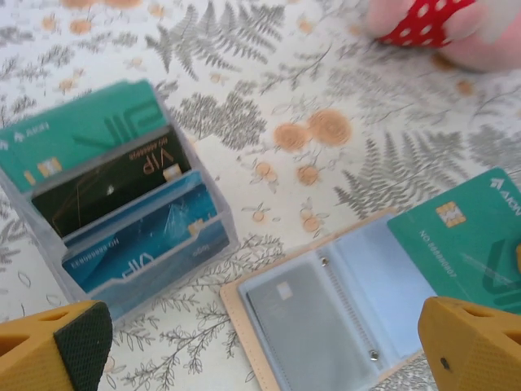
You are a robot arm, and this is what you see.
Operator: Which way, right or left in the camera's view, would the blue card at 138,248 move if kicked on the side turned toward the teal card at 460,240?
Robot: left
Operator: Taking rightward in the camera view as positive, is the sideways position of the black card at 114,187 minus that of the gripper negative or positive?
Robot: negative
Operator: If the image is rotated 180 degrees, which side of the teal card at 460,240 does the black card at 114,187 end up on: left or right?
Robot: right
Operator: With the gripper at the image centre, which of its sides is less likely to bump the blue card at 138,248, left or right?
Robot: right
